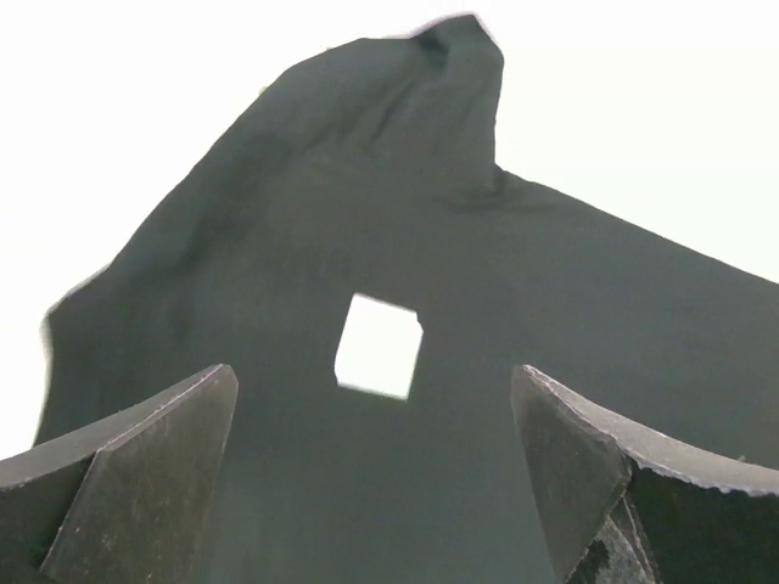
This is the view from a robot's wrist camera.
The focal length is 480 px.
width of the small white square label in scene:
5.4 cm.
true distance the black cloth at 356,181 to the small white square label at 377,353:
11.8 cm.
